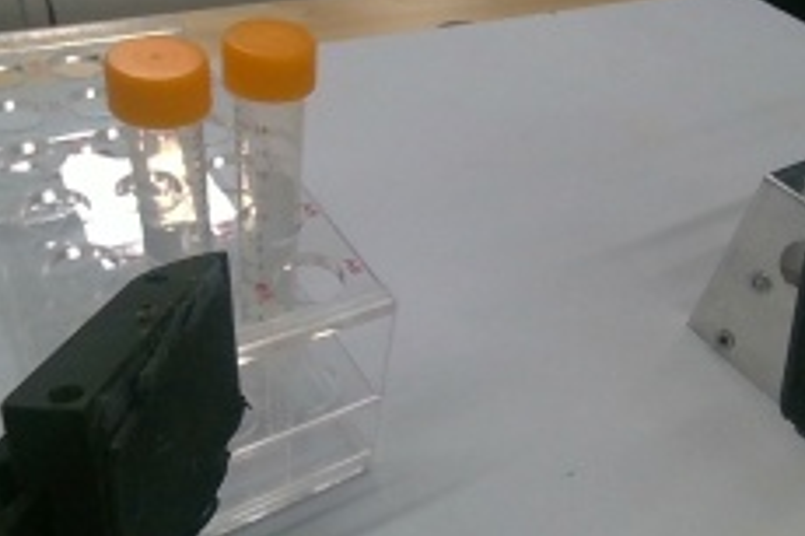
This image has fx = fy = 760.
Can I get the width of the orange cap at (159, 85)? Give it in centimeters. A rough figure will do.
2 centimeters.
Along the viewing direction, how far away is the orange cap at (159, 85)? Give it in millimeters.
150 millimeters.
